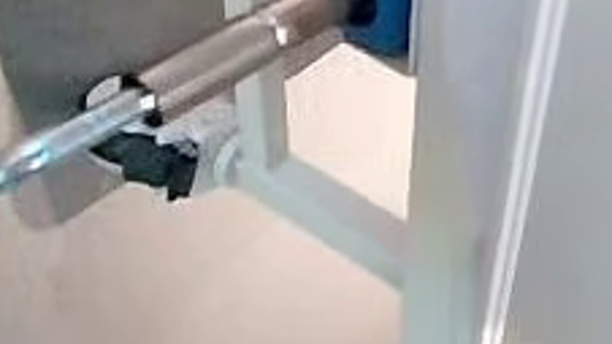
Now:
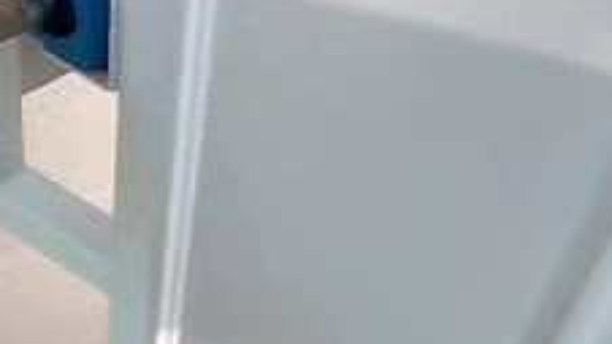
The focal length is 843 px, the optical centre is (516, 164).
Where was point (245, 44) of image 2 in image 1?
[596, 15]
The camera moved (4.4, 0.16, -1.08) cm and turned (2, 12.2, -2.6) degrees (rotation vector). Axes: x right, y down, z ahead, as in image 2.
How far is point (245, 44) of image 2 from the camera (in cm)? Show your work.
In image 1: (596, 15)
Lens distortion: small
Corrected for the turn = (596, 15) rotated by (-2, -12.2, 2.6) degrees = (422, 45)
Disparity in x = 422 - 245 = 177 px
Pixels from centre = 422 - 516 = -94 px
Depth = (focal length · move right - pixels from centre · move ahead) / disparity = (843 · 4.4 - (-94) · (-1.08)) / 177 = (3709.2 - 101.52) / 177 = 3607.68 / 177 = 20.4 cm
